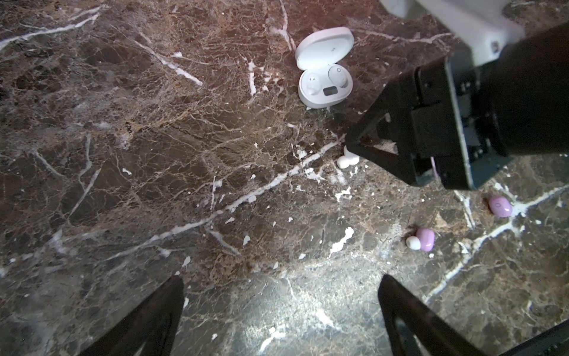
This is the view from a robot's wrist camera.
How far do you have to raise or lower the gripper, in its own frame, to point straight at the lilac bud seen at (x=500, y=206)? 3.9 centimeters down
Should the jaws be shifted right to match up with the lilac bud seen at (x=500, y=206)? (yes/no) yes
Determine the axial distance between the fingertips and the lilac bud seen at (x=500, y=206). 11.0 centimeters
